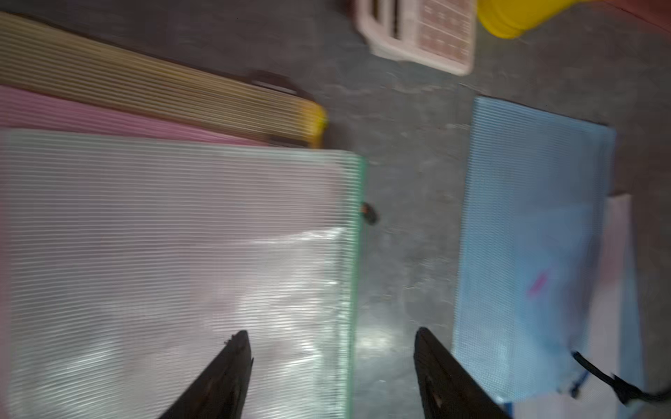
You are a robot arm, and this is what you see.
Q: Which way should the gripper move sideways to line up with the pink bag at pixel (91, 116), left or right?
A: left
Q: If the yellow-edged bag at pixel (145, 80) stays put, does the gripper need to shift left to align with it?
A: yes
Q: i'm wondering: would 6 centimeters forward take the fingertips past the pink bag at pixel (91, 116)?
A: no
